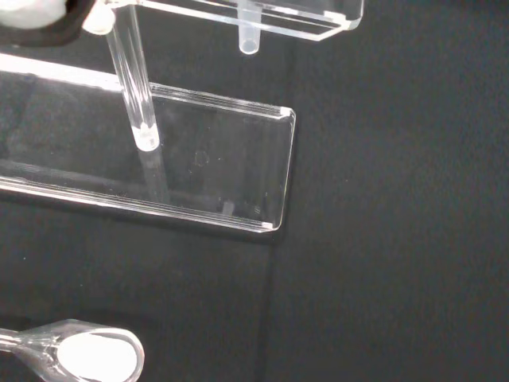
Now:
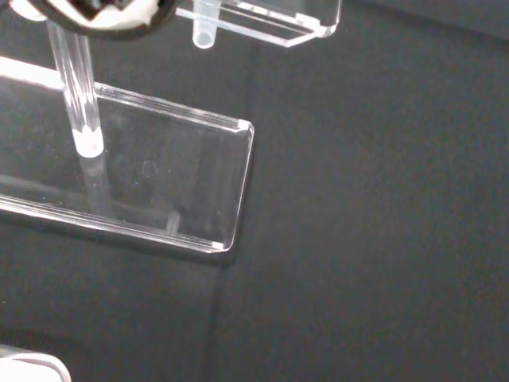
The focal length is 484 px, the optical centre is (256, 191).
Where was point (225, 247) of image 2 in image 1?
[274, 227]
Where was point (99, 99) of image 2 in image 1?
[153, 98]
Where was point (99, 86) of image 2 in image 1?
[151, 85]
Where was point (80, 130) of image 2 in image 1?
[139, 127]
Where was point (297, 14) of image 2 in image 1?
[325, 12]
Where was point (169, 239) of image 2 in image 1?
[222, 221]
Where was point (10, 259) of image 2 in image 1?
[85, 245]
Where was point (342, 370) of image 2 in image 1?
[390, 339]
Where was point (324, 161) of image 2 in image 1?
[365, 142]
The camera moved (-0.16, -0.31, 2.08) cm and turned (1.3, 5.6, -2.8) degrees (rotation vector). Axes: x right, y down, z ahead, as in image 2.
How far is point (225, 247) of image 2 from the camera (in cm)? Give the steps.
Match in image 1: (274, 227)
Lens distortion: small
With the camera's turn undone = (274, 227) rotated by (-1.3, -5.6, 2.8) degrees = (225, 238)
Disparity in y = 238 - 247 = -9 px, too small to triangulate
Estimated depth ~ 30.2 cm
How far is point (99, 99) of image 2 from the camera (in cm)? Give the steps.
Match in image 1: (153, 98)
Lens distortion: small
With the camera's turn undone = (153, 98) rotated by (-1.3, -5.6, 2.8) degrees = (107, 101)
Disparity in x = 107 - 99 = 8 px, too small to triangulate
Estimated depth ~ 32.2 cm
